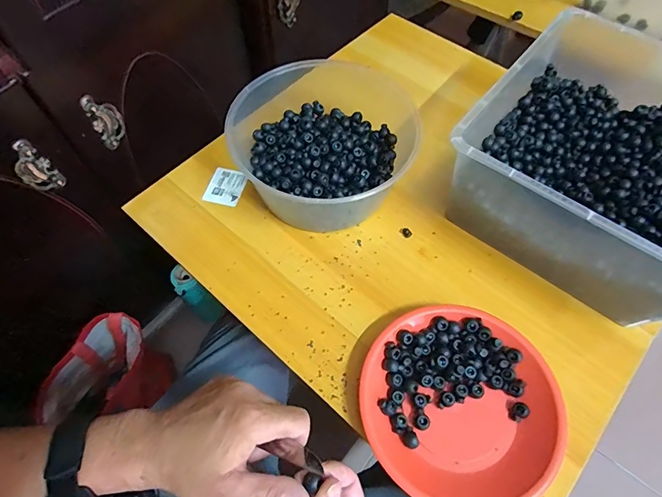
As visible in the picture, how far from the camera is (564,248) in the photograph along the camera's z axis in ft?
1.450

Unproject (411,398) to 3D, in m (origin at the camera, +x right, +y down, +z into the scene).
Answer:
(0.083, 0.155, 0.411)

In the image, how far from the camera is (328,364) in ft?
1.434

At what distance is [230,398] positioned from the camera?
0.308m

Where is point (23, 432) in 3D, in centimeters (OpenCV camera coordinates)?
(-23.7, 14.2, 30.0)

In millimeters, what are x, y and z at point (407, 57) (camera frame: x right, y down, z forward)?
(124, -312, 669)

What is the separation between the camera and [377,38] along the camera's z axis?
0.682m

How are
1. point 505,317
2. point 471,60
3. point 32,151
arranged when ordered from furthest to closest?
point 471,60 → point 32,151 → point 505,317

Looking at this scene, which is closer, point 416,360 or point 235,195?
point 416,360

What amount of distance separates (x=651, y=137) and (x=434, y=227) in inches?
10.94

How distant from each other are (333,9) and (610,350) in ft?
2.295

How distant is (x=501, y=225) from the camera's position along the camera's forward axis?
0.468 metres

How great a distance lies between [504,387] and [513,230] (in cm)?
17.4

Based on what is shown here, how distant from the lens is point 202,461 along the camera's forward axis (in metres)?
0.284

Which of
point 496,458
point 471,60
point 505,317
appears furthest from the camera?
point 471,60

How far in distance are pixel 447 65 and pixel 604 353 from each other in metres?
0.484

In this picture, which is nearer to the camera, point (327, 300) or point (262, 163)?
point (327, 300)

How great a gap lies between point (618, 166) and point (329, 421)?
532mm

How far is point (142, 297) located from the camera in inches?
32.79

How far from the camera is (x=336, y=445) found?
0.616 metres

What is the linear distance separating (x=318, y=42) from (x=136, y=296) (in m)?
0.621

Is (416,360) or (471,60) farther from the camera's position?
(471,60)

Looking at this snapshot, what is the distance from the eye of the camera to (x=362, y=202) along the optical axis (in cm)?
50.3
